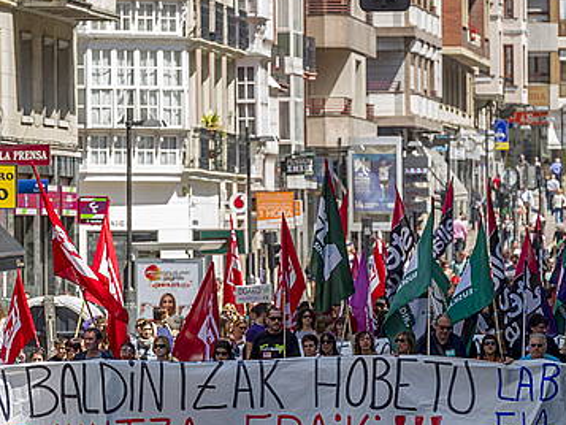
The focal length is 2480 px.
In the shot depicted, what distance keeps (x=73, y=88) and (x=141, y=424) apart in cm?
2691

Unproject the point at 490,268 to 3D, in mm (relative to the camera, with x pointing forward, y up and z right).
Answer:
(26375, -600, 2212)

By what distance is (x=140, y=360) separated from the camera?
2279 cm

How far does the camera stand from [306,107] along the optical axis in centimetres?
7258

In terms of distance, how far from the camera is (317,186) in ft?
236

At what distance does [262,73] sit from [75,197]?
20.8 metres

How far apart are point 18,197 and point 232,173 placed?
68.2 ft

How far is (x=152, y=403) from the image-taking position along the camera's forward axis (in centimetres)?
2249

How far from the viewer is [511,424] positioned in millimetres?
22038

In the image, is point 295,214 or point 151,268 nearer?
point 151,268

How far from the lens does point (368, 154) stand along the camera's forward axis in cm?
5956

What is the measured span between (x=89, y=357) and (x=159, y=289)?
1914cm

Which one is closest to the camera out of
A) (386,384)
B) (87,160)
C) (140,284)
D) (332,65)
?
(386,384)

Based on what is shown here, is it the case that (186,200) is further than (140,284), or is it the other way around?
(186,200)

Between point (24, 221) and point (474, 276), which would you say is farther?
point (24, 221)

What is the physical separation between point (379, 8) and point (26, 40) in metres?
26.5

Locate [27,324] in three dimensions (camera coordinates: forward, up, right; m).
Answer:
(26.48, -1.19, -2.71)

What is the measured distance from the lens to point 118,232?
56.7 m

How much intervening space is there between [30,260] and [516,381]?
24.3m

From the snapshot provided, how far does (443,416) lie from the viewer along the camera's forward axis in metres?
22.2

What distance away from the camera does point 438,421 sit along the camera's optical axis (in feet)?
72.7

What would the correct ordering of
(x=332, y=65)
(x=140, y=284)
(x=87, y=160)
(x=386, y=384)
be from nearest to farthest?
(x=386, y=384) < (x=140, y=284) < (x=87, y=160) < (x=332, y=65)

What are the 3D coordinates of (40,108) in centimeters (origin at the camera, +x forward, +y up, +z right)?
(4620, 193, -449)
